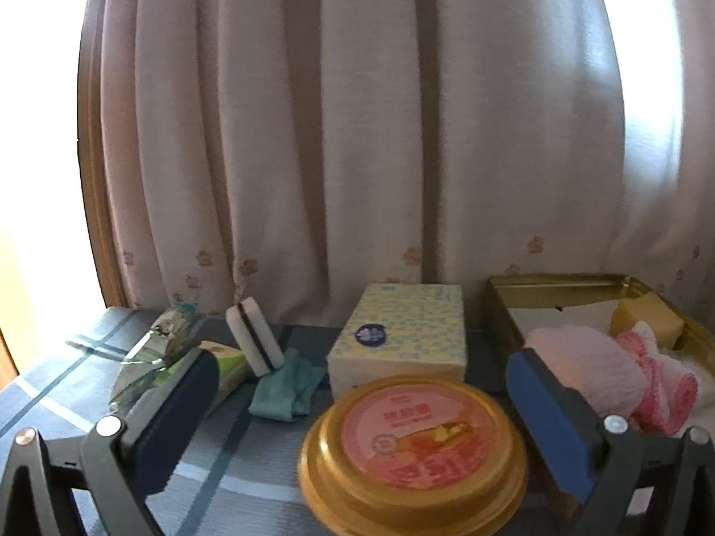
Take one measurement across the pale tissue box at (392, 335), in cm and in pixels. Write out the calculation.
Physical span ≈ 9.6 cm
Opposite edges: (335, 343), (464, 326)
Span in pixels = √((464 − 335)² + (343 − 326)²) = 130 px
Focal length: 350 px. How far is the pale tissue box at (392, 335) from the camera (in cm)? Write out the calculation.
Depth = focal length × physical span ÷ span in pixels = 350 × 9.6 ÷ 130 = 25.8 cm
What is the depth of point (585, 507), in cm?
4.1
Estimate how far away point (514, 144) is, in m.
0.282
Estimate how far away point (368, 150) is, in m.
0.287
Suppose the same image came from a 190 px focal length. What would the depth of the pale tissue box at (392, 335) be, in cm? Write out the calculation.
Depth = focal length × physical span ÷ span in pixels = 190 × 9.6 ÷ 130 = 14.0 cm
